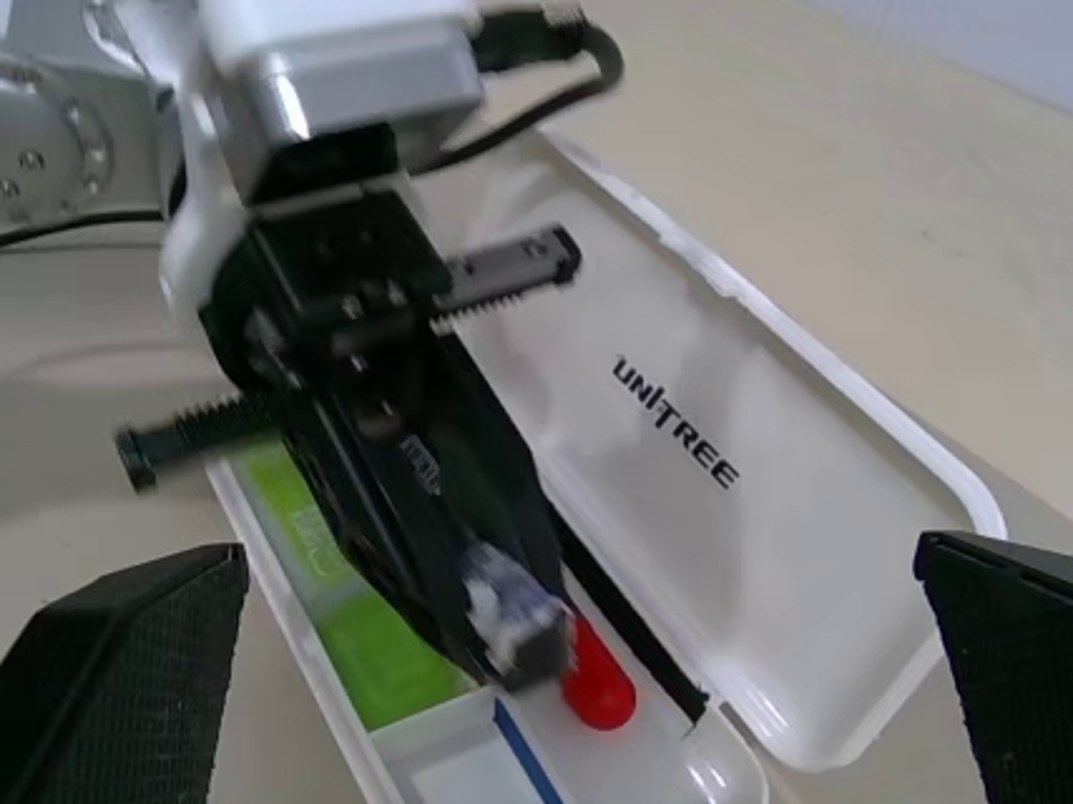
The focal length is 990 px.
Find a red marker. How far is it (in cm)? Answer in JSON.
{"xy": [601, 694], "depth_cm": 25.5}
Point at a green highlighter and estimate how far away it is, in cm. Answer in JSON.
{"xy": [395, 677], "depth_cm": 25.1}
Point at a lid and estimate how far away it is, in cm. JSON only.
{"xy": [740, 481], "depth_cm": 25.0}
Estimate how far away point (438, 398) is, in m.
0.21
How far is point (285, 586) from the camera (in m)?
0.27
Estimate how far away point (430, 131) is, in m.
0.18
